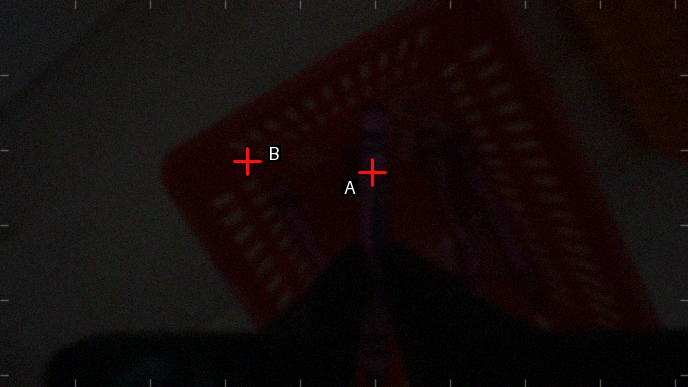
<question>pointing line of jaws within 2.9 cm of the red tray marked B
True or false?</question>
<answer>false</answer>
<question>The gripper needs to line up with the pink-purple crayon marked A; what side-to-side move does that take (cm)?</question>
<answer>left 0.3 cm</answer>
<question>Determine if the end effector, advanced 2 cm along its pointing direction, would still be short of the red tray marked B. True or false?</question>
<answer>true</answer>
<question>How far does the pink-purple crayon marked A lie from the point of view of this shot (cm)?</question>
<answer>9.7 cm</answer>
